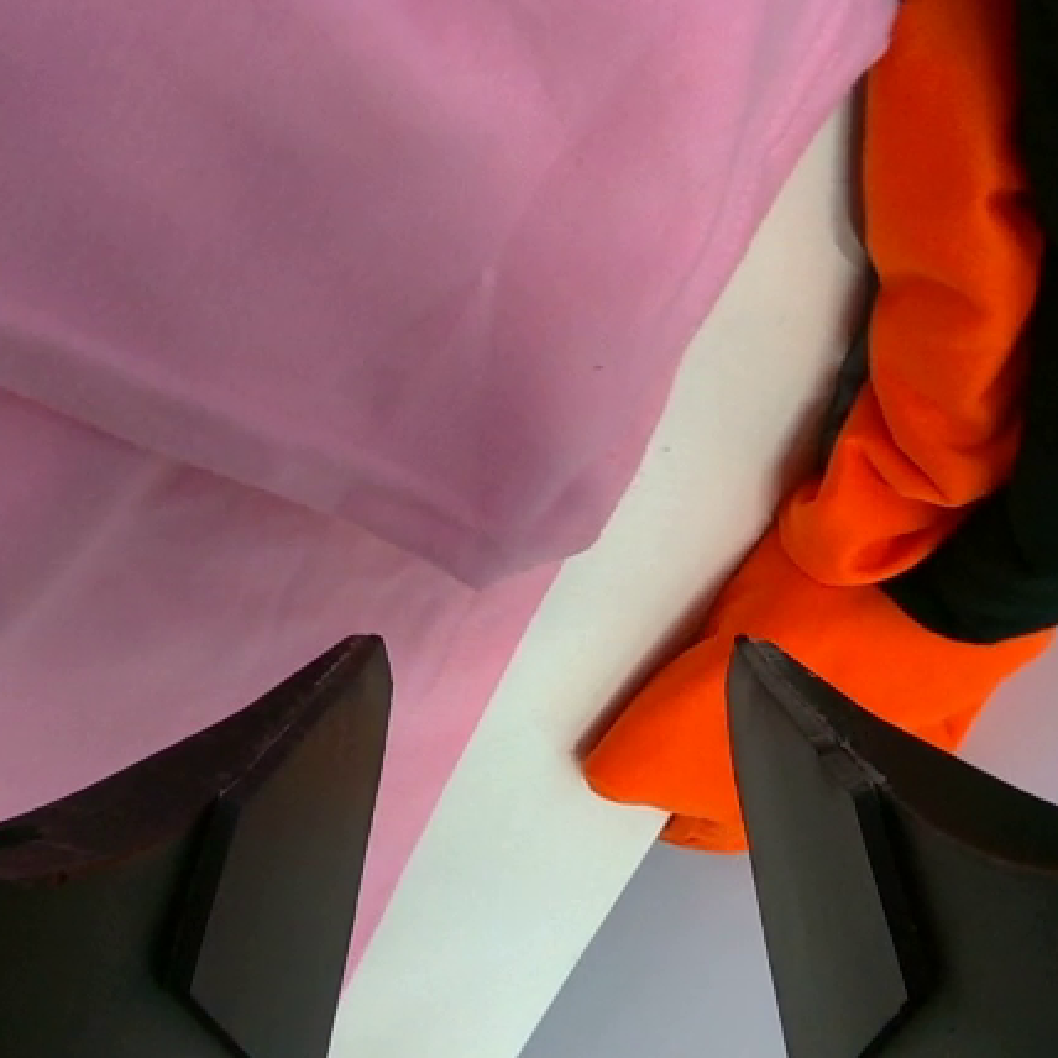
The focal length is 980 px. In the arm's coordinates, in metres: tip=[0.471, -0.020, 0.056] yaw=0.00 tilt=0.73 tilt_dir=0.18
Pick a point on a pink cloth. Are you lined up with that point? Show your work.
Pink cloth: pixel (211, 263)
Where the gripper would land if lowered straight down: (480, 592)
Gap right in the picture ≈ -0.021 m
Gap up in the picture ≈ 0.058 m
Picture right, in the arm's axes = (cos(yaw), sin(yaw)) = (cos(0.00), sin(0.00)) = (1.000, 0.000)
Picture up, in the arm's axes = (-sin(yaw), cos(yaw)) = (0.000, 1.000)
Move = gap right * picture right + gap up * picture up = -0.021 * (1.000, 0.000) + 0.058 * (0.000, 1.000) = (-0.021, 0.058) m
Target = tip + move = (0.471, -0.020) + (-0.021, 0.058) = (0.450, 0.038) m
Length of the move = sqrt((-0.021)^2 + 0.058^2) = 0.062 m
Lined up (within 0.02 m)? 0.062 >= 0.02, so no
